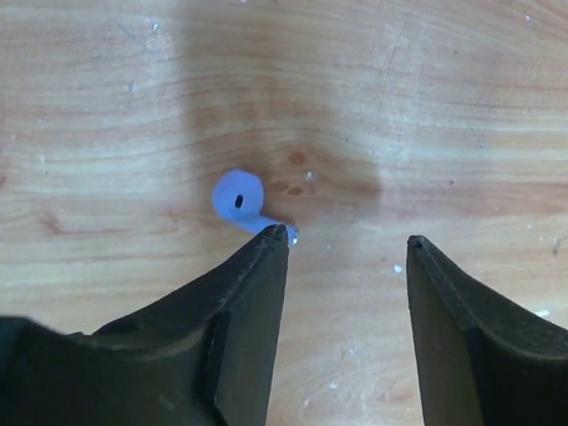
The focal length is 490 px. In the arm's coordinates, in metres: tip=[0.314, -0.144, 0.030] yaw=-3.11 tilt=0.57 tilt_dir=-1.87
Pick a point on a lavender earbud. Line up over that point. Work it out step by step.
Lavender earbud: pixel (239, 194)
Going straight down, the gripper lands at: (332, 215)
Gap right in the image ≈ -0.031 m
Gap up in the image ≈ 0.010 m
Image right, in the arm's axes = (cos(yaw), sin(yaw)) = (cos(-3.11), sin(-3.11)) = (-1.000, -0.032)
Image up, in the arm's axes = (-sin(yaw), cos(yaw)) = (0.032, -1.000)
Move = gap right · image right + gap up · image up = -0.031 · (-1.000, -0.032) + 0.010 · (0.032, -1.000) = (0.031, -0.009) m
Goal = tip + move = (0.314, -0.144) + (0.031, -0.009) = (0.345, -0.153) m
Distance to move = √(0.031² + (-0.009)²) = 0.032 m
Lined up already (within 0.02 m)? 0.032 ≥ 0.02, so no
